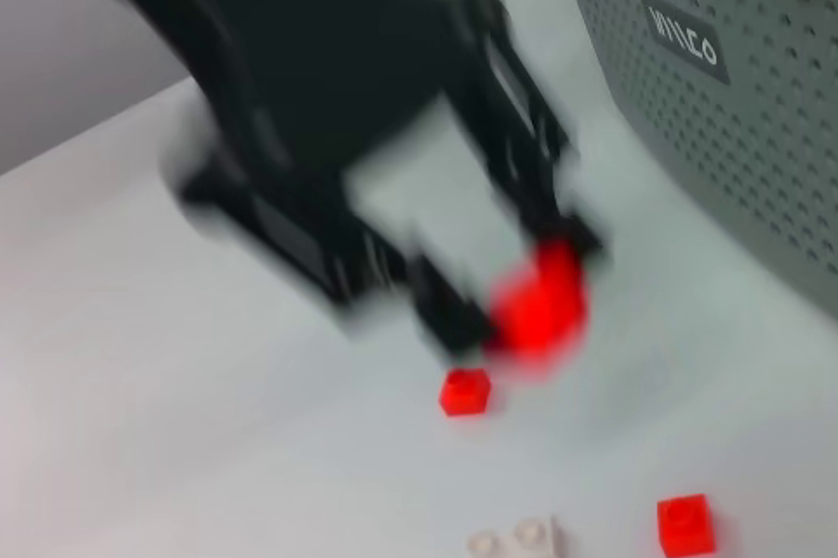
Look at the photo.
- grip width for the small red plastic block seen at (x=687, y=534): 1.6 centimeters.
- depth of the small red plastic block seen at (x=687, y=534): 31.9 centimeters.
